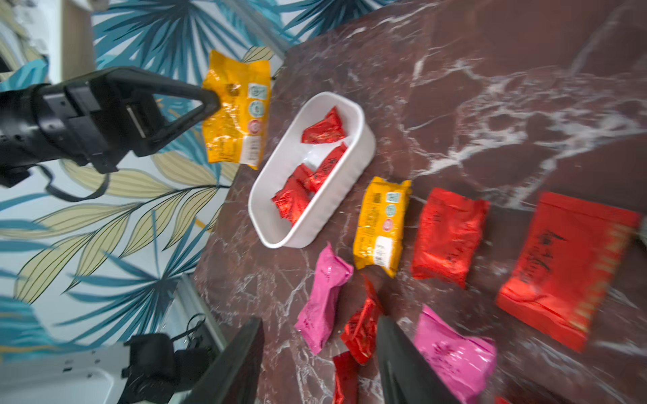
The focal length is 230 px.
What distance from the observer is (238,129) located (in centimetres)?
22.8

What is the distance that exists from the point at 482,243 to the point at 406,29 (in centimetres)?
36.2

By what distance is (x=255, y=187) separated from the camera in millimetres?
439

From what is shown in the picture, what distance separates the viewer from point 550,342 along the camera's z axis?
0.607 ft

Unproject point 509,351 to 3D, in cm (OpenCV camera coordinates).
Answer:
(16.7, 12.5, 19.8)

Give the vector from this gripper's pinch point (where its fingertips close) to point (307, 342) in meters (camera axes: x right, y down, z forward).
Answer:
(-0.014, 0.131, 0.212)

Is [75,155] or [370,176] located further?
[370,176]

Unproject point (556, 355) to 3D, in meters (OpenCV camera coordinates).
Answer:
(0.190, 0.116, 0.181)

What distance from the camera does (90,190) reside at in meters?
0.522

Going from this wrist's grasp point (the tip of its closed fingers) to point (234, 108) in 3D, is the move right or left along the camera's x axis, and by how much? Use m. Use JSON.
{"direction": "left", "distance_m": 0.081}

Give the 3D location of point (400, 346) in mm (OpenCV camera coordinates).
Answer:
(27, 45, 74)

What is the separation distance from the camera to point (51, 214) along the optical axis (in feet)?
1.607

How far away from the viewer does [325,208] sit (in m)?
0.345

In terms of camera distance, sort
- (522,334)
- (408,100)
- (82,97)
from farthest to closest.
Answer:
(408,100)
(522,334)
(82,97)

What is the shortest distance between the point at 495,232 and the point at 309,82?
0.486 m

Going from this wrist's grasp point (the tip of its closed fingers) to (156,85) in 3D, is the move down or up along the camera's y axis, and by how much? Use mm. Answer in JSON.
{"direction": "up", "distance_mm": 142}

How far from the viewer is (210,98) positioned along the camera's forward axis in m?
0.214

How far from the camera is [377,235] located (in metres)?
0.276

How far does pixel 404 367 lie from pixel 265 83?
227 millimetres

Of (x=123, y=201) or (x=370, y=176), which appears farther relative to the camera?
(x=123, y=201)

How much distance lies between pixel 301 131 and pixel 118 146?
28.5cm

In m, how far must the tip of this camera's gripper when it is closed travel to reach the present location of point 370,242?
0.196

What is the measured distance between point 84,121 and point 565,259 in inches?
15.53

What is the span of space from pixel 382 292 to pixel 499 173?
181 mm

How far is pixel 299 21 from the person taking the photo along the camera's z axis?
0.627m

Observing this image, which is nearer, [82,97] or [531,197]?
[82,97]

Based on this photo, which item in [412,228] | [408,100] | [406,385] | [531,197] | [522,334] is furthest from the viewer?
[408,100]
